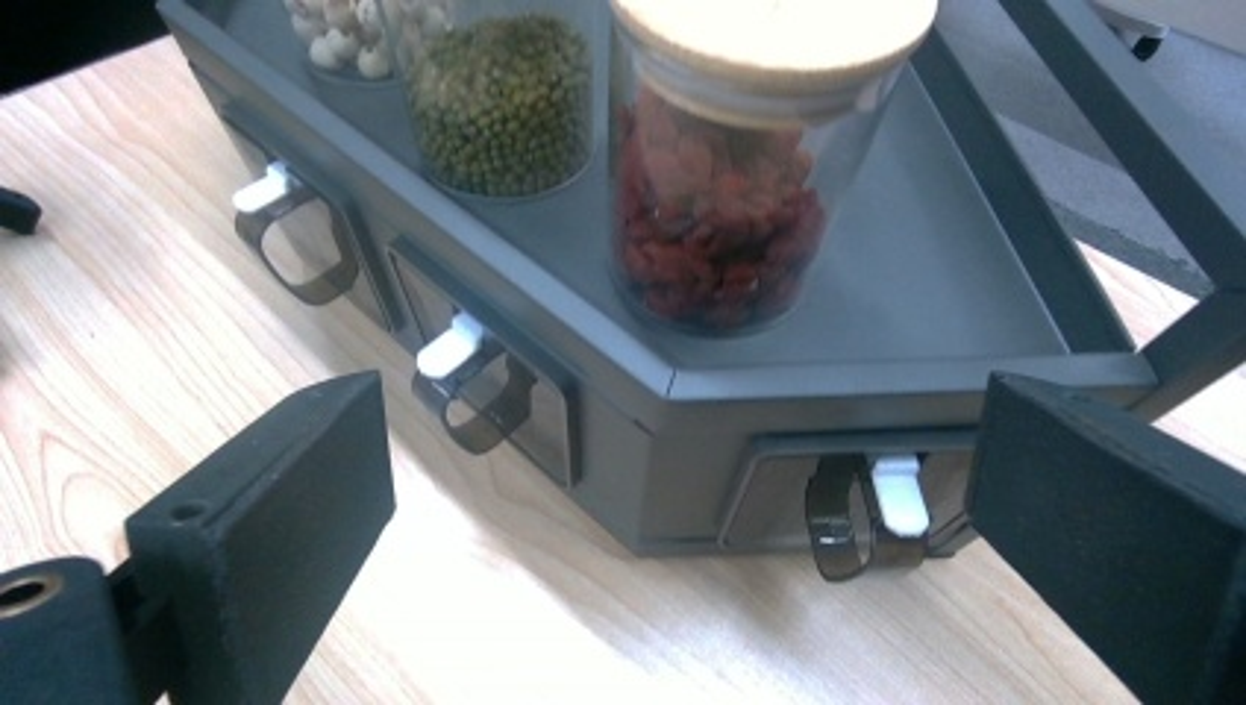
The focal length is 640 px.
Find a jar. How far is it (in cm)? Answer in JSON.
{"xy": [495, 57], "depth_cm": 16.4}
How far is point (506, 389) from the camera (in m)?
0.215
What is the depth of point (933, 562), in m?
0.254
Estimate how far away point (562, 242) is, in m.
0.192
